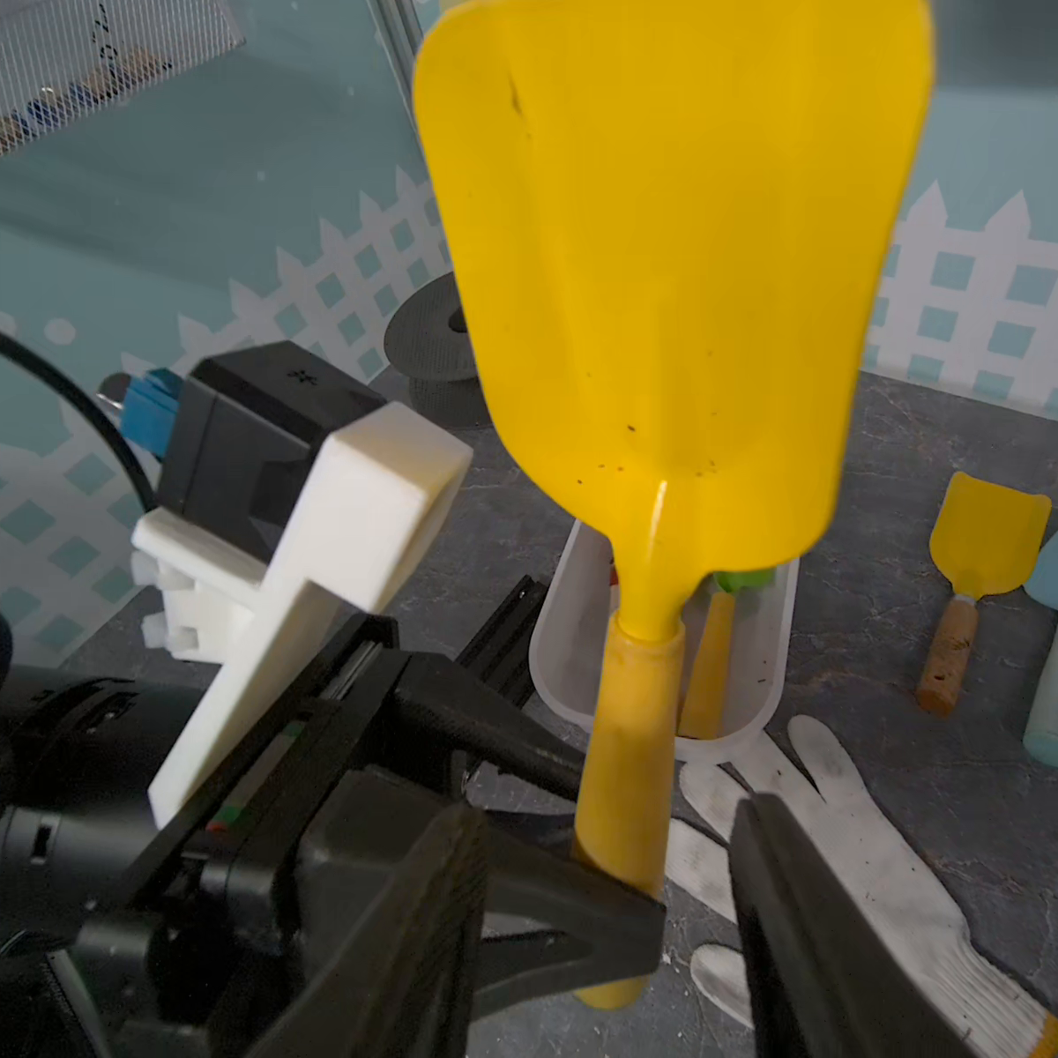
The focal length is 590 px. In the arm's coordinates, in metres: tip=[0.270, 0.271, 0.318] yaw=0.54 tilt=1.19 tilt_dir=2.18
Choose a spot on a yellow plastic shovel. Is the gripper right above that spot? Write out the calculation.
Yellow plastic shovel: pixel (674, 302)
Where the gripper would land: (647, 912)
Gap right in the picture: about 0.018 m
Gap up in the picture: about 0.061 m
Picture right, in the arm's axes = (cos(yaw), sin(yaw)) = (cos(0.54), sin(0.54)) = (0.858, 0.514)
Picture up, in the arm's axes = (-sin(yaw), cos(yaw)) = (-0.514, 0.858)
Move = gap right * picture right + gap up * picture up = 0.018 * (0.858, 0.514) + 0.061 * (-0.514, 0.858) = (-0.016, 0.062) m
New position = tip + move = (0.270, 0.271) + (-0.016, 0.062) = (0.254, 0.333) m
Distance to move = sqrt((-0.016)^2 + 0.062^2) = 0.064 m
Lined up (within 0.02 m)? 0.064 >= 0.02, so no
